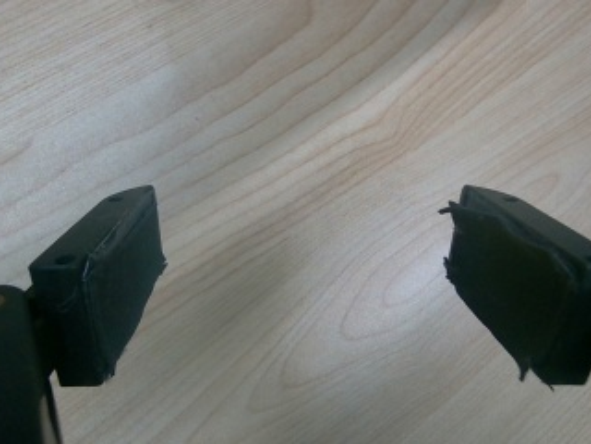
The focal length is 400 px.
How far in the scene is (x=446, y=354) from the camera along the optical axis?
0.17 metres

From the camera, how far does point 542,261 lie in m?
0.08

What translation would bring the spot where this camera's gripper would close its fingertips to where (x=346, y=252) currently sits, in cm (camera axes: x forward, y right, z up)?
(5.0, 1.5, -0.6)

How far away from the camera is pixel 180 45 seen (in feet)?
0.53

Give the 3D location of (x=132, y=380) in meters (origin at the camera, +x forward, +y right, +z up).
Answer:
(0.140, -0.059, -0.057)

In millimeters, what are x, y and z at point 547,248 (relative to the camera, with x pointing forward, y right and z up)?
(76, 47, -5)

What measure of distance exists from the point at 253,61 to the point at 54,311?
131mm

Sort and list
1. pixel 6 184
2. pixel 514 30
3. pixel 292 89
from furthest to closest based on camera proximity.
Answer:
pixel 514 30
pixel 292 89
pixel 6 184

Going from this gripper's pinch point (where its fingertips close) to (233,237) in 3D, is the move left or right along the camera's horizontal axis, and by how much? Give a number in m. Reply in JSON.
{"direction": "left", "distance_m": 0.030}

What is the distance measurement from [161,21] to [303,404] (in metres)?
0.16

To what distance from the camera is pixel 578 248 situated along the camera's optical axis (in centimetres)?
7.4

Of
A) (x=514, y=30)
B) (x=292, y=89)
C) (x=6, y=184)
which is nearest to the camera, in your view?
(x=6, y=184)

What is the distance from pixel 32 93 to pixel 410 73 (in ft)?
0.52

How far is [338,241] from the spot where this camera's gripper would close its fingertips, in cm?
5.1

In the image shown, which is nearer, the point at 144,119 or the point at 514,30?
the point at 144,119

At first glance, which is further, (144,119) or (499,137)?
(499,137)

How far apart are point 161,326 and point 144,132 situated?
7.5cm

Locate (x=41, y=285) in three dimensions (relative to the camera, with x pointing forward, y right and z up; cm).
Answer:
(6.8, -4.5, -1.1)

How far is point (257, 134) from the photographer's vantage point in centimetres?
16.2

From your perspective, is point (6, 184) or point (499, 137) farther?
point (499, 137)

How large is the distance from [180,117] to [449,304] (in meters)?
0.13

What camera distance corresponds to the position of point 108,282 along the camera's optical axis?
7.5 cm

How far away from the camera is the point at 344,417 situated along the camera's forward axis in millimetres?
153

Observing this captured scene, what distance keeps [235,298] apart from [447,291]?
0.288 ft

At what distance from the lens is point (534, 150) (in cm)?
18.7

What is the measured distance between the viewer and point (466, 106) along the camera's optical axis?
0.18 metres

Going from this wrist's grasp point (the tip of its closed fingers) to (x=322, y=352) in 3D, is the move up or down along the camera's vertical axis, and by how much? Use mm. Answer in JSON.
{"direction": "down", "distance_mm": 44}
